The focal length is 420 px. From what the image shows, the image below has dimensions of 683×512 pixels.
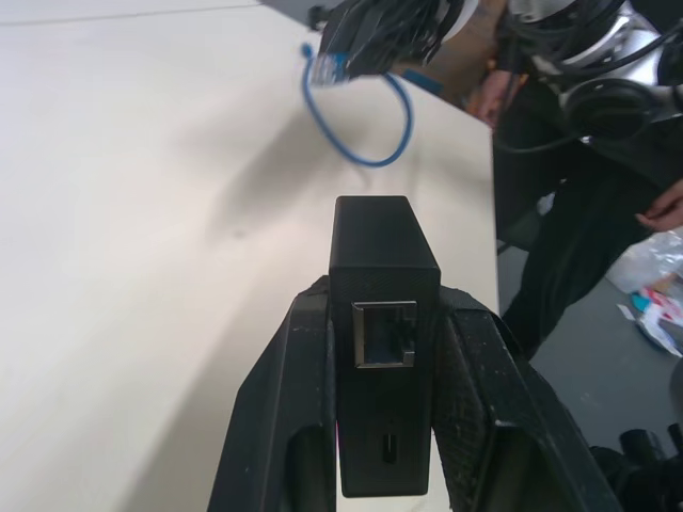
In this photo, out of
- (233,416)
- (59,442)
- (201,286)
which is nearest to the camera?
(233,416)

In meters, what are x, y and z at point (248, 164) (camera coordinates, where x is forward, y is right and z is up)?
(0.272, -0.060, 0.060)

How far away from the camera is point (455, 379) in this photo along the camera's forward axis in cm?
6.8

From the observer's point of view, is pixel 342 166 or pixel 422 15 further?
pixel 342 166

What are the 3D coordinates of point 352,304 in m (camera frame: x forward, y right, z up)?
(0.075, 0.002, -0.008)

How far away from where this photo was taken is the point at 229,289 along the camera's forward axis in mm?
190

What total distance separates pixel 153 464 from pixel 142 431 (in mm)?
11

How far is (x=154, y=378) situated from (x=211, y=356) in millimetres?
22

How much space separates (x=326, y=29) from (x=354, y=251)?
0.496ft

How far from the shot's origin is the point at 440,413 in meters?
0.076

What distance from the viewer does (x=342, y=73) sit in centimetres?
18.6

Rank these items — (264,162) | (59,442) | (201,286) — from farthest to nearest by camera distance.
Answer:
(264,162) → (201,286) → (59,442)

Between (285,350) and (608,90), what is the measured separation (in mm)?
332

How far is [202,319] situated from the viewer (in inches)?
6.76

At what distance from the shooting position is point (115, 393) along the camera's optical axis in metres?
0.136

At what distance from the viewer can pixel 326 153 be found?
32.9cm

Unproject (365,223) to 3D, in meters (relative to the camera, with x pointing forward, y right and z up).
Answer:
(0.095, 0.005, 0.008)

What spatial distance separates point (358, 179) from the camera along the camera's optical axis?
321 mm

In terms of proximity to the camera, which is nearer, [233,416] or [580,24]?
[233,416]

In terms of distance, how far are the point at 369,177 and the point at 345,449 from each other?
0.267m

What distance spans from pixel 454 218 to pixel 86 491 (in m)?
0.298

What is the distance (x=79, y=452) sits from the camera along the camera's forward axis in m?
0.120
